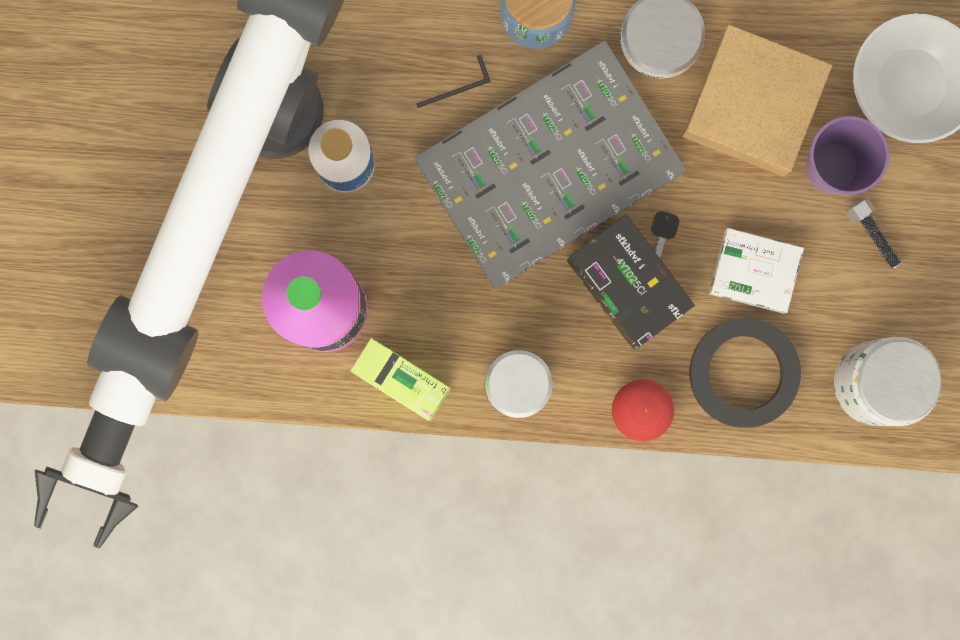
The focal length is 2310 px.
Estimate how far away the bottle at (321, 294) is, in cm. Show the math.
Physical size ≈ 8.6 cm
Endpoints: (281, 335), (347, 269)
Size in pixels = √((347 − 281)² + (335 − 269)²) = 93 px
Depth = focal length × physical size ÷ size in pixels = 2310 × 8.6 ÷ 93 = 213.6 cm
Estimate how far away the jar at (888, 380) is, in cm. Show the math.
Physical size ≈ 8.4 cm
Endpoints: (888, 338), (888, 425)
Size in pixels = 425 − 338 = 87 px
Depth = focal length × physical size ÷ size in pixels = 2310 × 8.4 ÷ 87 = 223.0 cm
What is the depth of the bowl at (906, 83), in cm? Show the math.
Physical size ≈ 12.9 cm
Endpoints: (906, 15), (906, 141)
Size in pixels = 141 − 15 = 126 px
Depth = focal length × physical size ÷ size in pixels = 2310 × 12.9 ÷ 126 = 236.5 cm
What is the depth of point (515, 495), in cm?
327.1
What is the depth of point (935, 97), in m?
2.380
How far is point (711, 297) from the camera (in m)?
2.374
